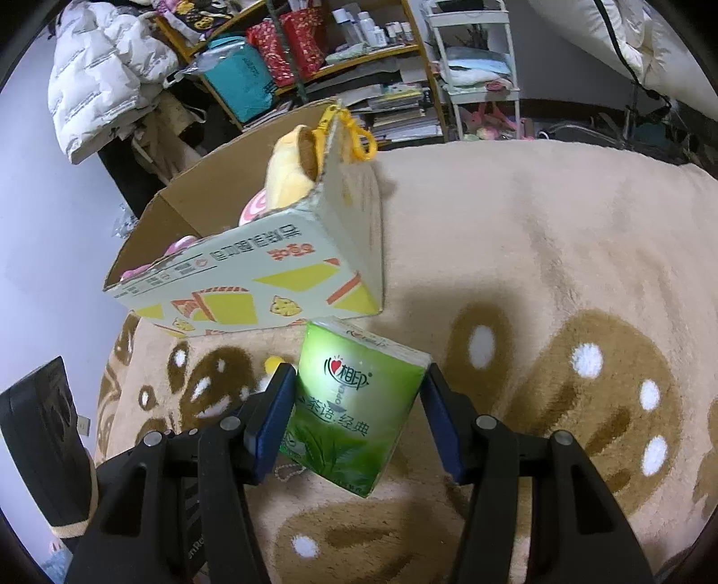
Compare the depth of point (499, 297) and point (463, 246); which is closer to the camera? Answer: The closer one is point (499, 297).
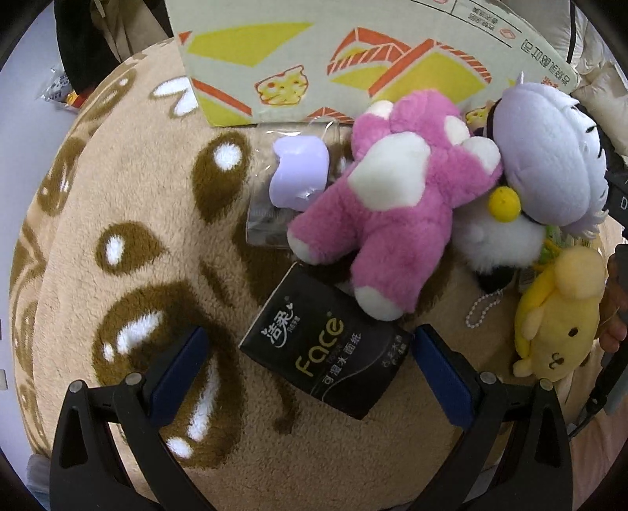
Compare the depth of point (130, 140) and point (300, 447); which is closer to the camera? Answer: The closer one is point (300, 447).
